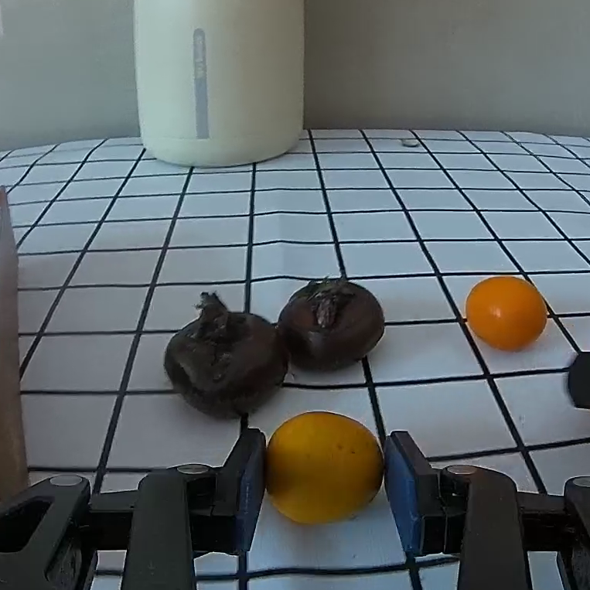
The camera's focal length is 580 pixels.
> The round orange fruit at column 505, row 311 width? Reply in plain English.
The physical width of the round orange fruit at column 505, row 311 comes out to 3.3 cm.
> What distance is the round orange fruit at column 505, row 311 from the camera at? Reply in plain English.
Along the camera's viewing axis, the round orange fruit at column 505, row 311 is 21.8 cm out.
